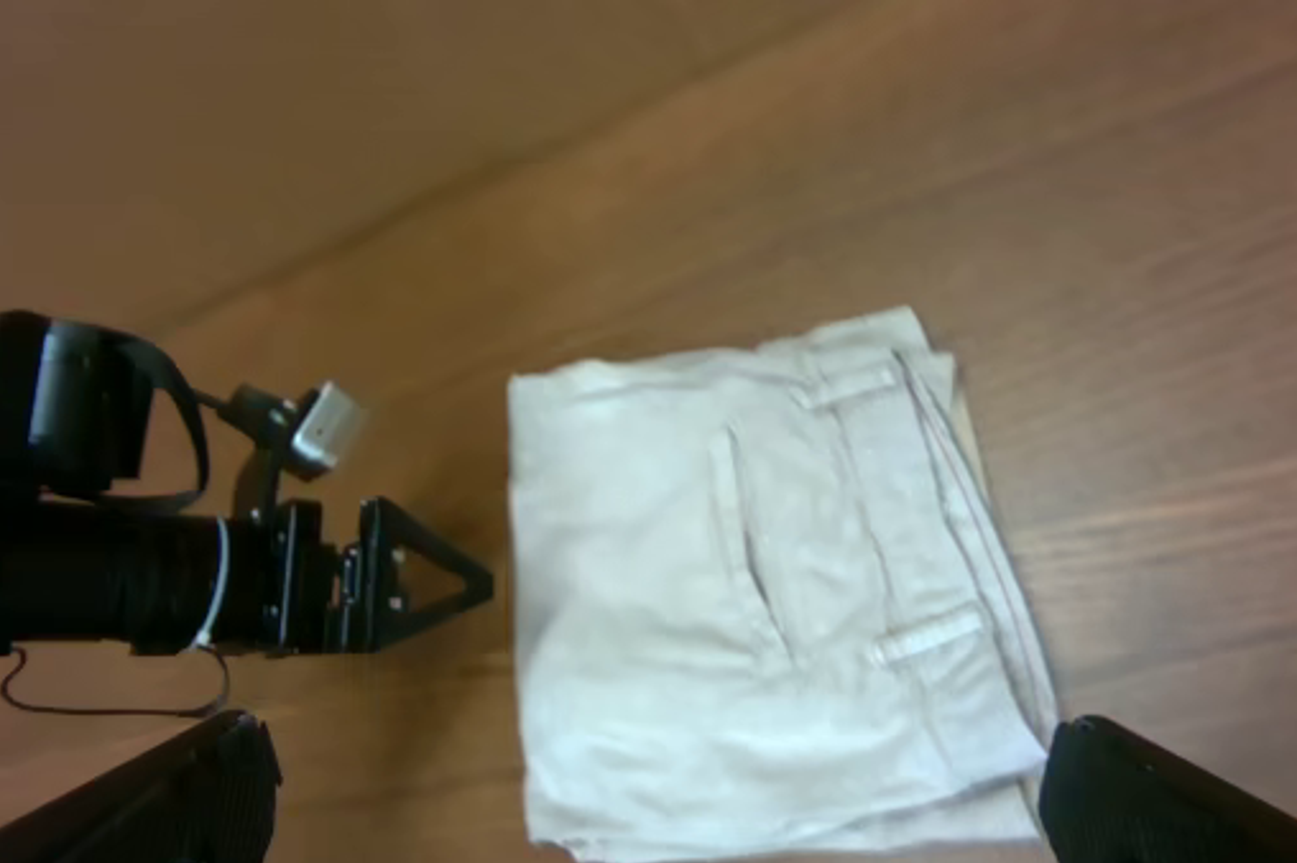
The breadth of the cloth at pixel (787,688) is about 11.0 inches.
The z-distance from the camera to the cloth at pixel (787,688) is 16.2 inches.
